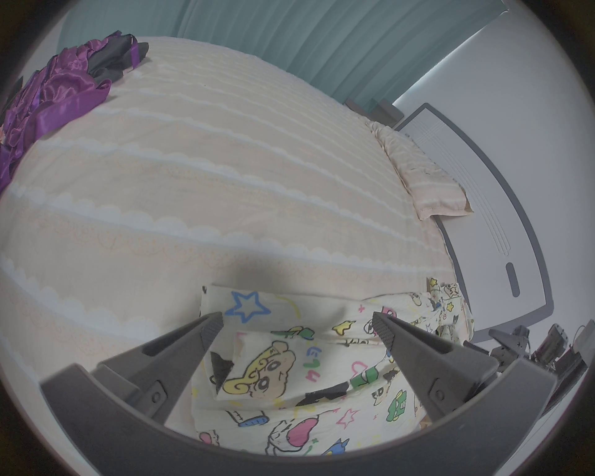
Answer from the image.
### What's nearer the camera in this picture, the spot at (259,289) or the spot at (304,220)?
The spot at (259,289).

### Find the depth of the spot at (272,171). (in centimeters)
19.2 cm.

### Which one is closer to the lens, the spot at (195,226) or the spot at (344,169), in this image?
The spot at (195,226).

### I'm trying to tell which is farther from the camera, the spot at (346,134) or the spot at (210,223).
The spot at (346,134).

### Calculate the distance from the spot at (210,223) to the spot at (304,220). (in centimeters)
10.1 cm.

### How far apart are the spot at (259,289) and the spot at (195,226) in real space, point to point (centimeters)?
7.4 cm.

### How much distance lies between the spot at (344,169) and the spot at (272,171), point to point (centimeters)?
18.2 cm.

